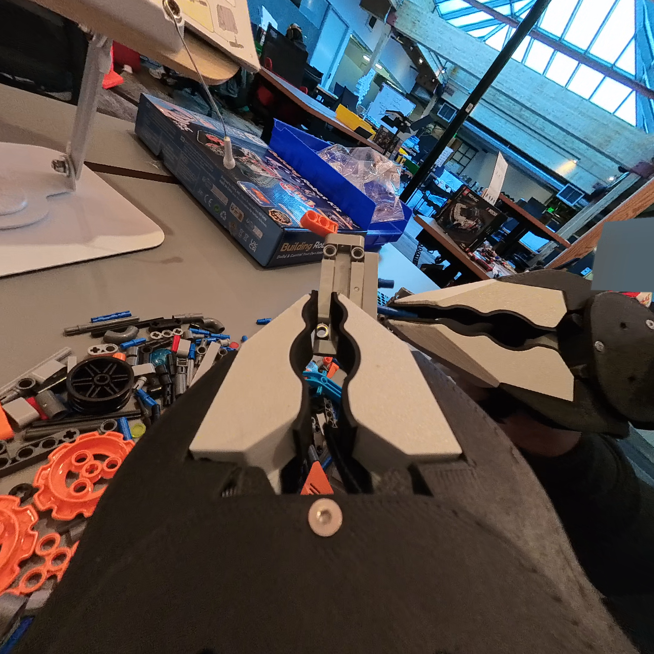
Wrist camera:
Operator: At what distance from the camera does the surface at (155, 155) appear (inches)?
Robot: Roughly 16.1 inches.
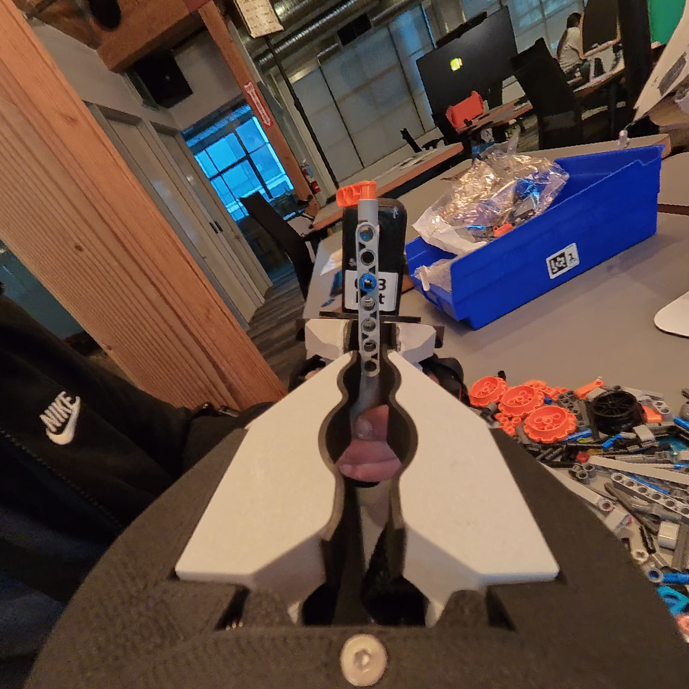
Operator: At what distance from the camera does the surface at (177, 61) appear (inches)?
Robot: Roughly 220.0 inches.
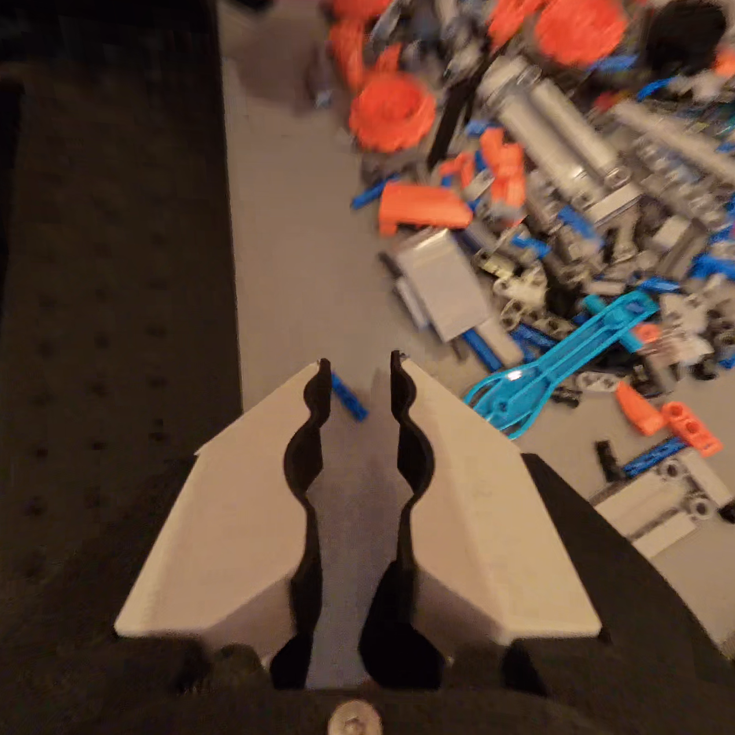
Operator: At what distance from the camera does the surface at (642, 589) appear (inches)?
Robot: Roughly 2.6 inches.
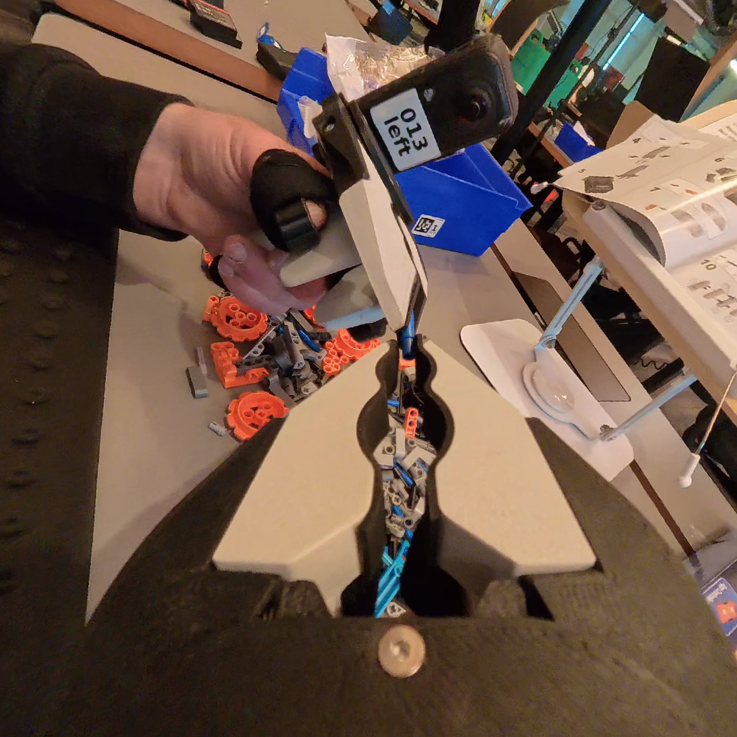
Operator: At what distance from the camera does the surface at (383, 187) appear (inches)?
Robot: Roughly 6.8 inches.
